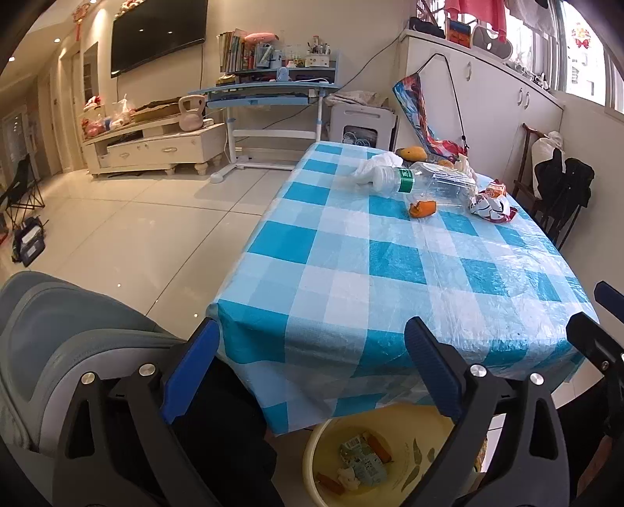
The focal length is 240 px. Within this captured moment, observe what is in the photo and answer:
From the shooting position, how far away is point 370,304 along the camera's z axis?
0.18 metres

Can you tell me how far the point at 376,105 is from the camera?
1228mm

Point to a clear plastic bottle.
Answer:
(429, 183)

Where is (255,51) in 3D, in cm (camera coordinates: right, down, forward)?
(-34.9, -129.1, 110.4)

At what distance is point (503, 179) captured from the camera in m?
1.16

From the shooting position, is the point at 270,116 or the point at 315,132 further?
the point at 270,116

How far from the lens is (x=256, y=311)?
17.0 centimetres

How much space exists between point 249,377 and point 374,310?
4.76 inches

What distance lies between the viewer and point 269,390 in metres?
0.20

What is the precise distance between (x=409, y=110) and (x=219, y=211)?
3.746 feet

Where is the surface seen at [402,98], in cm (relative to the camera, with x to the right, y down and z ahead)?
(49.4, -83.3, 102.5)

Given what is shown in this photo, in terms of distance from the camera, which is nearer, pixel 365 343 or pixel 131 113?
pixel 365 343

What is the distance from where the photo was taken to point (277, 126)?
4.916 feet

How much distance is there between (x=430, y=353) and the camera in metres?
0.09

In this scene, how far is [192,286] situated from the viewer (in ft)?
2.52

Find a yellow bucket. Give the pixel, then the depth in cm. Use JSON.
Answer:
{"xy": [398, 425], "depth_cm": 35.1}

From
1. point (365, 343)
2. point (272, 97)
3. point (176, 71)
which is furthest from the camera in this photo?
point (176, 71)

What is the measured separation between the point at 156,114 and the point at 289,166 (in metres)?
1.14

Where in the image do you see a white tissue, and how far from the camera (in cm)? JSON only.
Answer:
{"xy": [370, 166], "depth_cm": 31.4}

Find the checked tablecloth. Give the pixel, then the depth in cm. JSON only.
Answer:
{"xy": [351, 273], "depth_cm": 20.9}

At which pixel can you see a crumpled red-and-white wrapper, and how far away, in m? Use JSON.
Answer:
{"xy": [491, 203], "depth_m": 0.293}

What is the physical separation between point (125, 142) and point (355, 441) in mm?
2298
